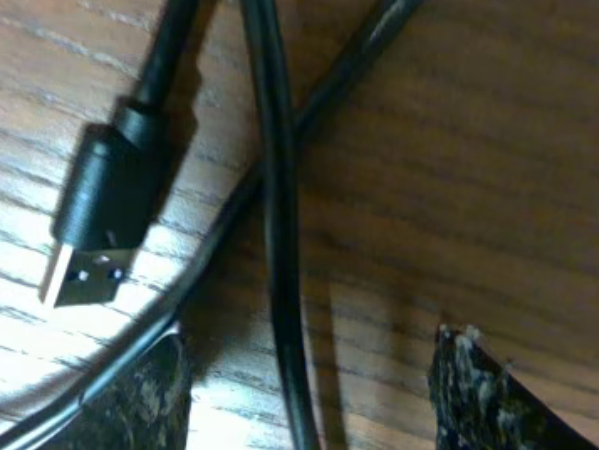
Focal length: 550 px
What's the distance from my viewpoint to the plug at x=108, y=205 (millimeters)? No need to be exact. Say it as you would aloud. eighty-three millimetres
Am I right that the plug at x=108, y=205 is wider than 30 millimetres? no
